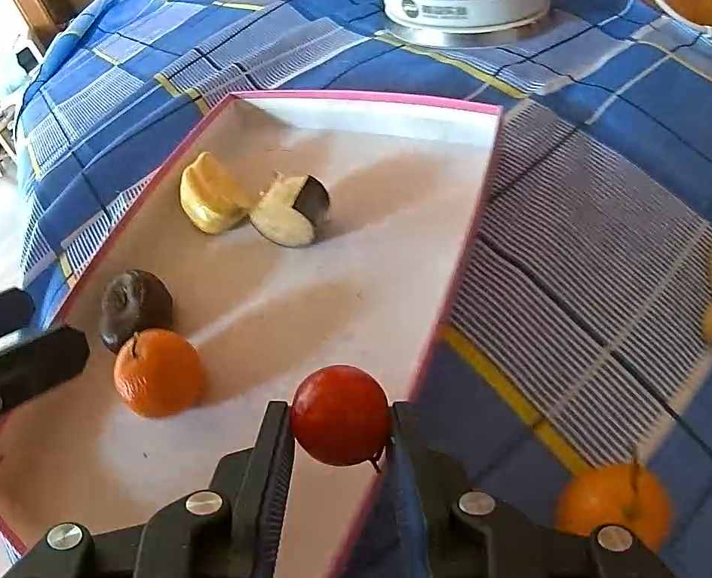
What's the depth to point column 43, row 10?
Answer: 174.7 cm.
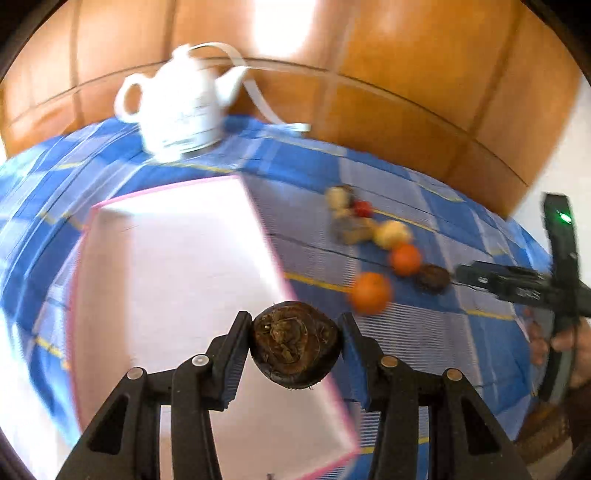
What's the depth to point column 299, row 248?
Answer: 24.8 cm.
